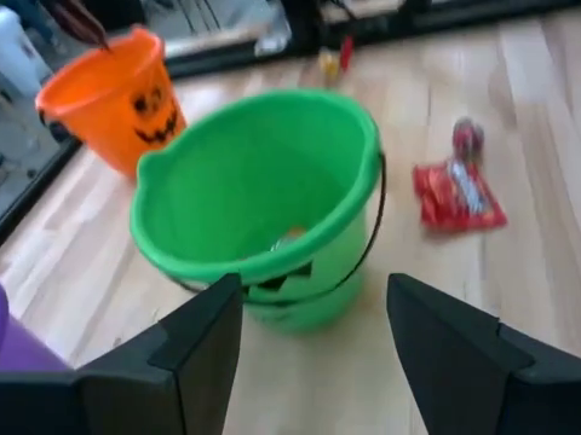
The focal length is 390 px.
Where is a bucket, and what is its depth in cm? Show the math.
Pixel: (109, 96)
Edge pixels: (81, 138), (163, 59)
Size in the image = sqrt((163 - 81)^2 + (138 - 59)^2) = 114 px
Physical size ≈ 13.2 cm
Distance = focal length * physical size / size in the image = 390 * 13.2 / 114 = 45.2 cm
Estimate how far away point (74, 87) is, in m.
0.51
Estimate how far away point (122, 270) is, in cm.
42.2
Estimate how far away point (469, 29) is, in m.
0.52
